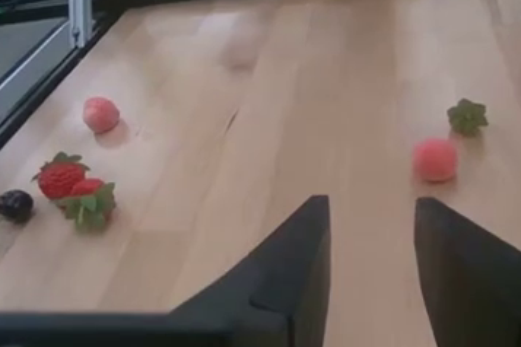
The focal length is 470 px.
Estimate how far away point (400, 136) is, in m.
0.364
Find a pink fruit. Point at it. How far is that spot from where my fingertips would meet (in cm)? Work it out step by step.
Where the fingertips would meet: at (372, 232), depth ≈ 10.9 cm
Pink fruit: at (101, 111), depth ≈ 43.2 cm
Forward = object depth - fingertip depth = 43.2 - 10.9 = 32.3 cm
Right of the fingertips ≈ -21.8 cm
Down from the fingertips ≈ -5.6 cm
Distance = √(forward² + right² + down²) = √(32.3² + (-21.8)² + (-5.6)²) = 39.4 cm
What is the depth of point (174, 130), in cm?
42.1
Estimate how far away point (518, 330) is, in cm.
6.1
